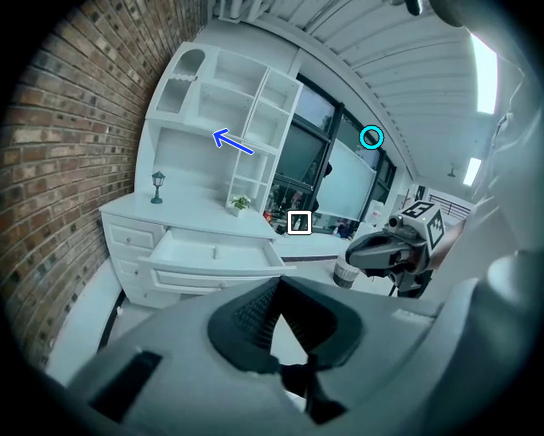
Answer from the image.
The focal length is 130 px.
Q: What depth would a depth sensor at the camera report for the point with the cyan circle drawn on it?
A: 78.7 in
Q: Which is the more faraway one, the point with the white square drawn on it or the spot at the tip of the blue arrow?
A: the point with the white square drawn on it
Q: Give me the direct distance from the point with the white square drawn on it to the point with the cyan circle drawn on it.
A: 91.6 in
